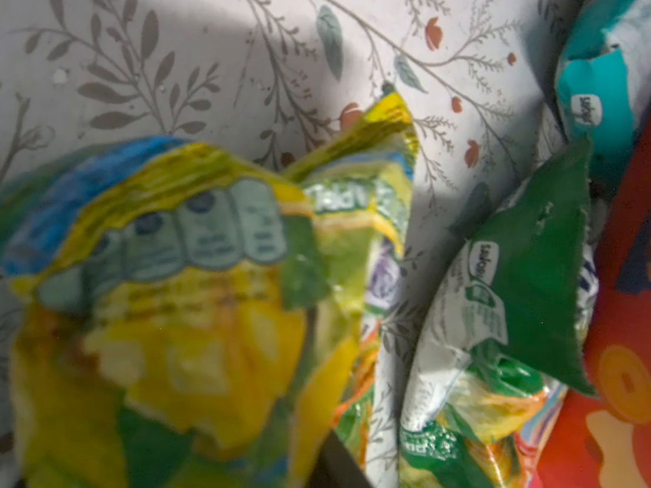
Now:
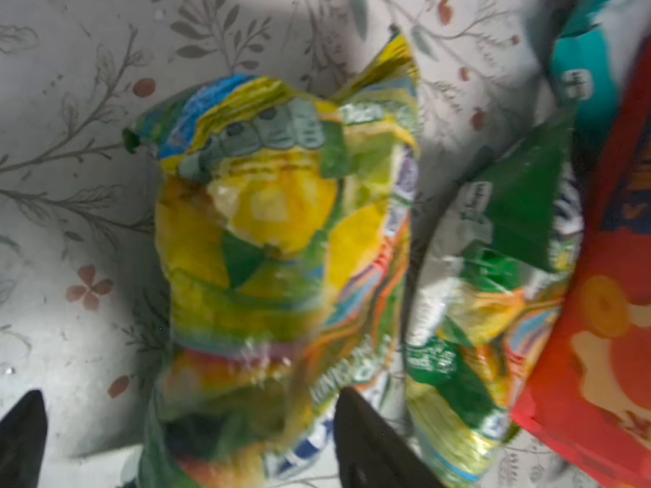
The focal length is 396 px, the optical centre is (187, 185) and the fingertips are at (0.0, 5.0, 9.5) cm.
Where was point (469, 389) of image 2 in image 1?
[474, 485]
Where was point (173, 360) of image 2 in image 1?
out of view
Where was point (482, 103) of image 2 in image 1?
[477, 135]
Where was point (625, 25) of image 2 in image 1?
[641, 42]
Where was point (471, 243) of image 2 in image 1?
[483, 341]
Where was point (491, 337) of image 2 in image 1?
[502, 436]
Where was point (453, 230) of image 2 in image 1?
[458, 311]
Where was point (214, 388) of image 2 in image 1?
out of view
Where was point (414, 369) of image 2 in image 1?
[410, 454]
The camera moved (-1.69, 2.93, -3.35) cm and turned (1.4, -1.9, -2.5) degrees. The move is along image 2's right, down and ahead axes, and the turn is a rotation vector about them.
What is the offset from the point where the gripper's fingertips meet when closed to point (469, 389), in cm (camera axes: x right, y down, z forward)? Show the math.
In image 1: (474, 485)
Lens distortion: small
Corrected for the turn = (474, 485) rotated by (-1.4, 1.9, 2.5) degrees = (486, 522)
Disparity in y = 522 − 389 = 133 px
Pixels from centre = 522 − 185 = 337 px
Depth = (focal length × move down − pixels from centre × move ahead) / disparity = (396 × 2.93 − 337 × (-3.35)) / 133 = (1160.28 − (-1128.95)) / 133 = 2289.23 / 133 = 17.2 cm
Right of the camera ≈ 12.2 cm
Down from the camera ≈ 8.3 cm
From the fingertips = (right, down, depth) − fingertips = (12.2, 8.3, 17.2) − (0.0, 5.0, 9.5) = (12.2, 3.3, 7.7) cm
Between the fingers? no
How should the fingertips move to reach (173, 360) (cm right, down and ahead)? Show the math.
In image 1: out of view, so can't triangulate
Depth ≈ 9.9 cm
Right of the camera ≈ -0.4 cm
Down from the camera ≈ 4.1 cm
From the fingertips = (right, down, depth) − fingertips = (-0.4, 4.1, 9.9) − (0.0, 5.0, 9.5) = (-0.4, -0.9, 0.4) cm
Between the fingers? maybe
